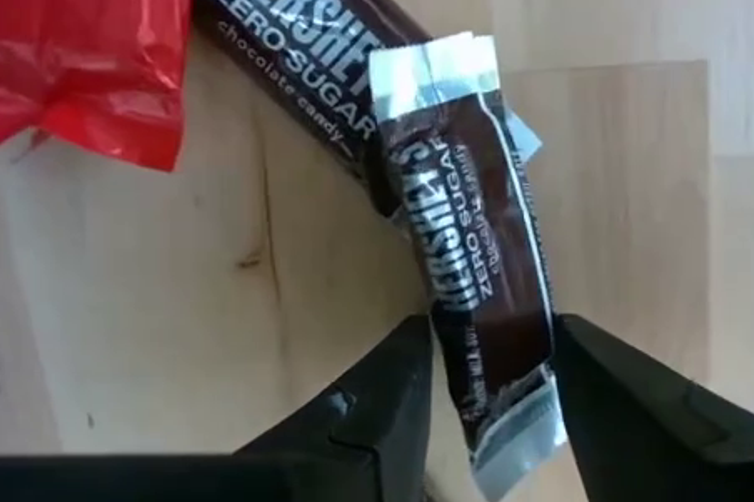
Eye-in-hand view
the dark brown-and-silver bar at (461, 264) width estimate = 0.020 meters
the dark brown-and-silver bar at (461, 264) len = 0.077 meters
